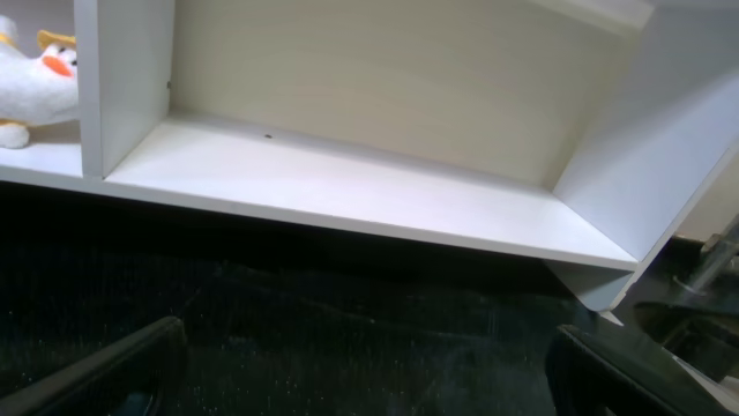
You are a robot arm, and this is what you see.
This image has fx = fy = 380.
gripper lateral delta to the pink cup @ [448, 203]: Not found.
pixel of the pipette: Not in the image.
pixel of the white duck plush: [28, 86]
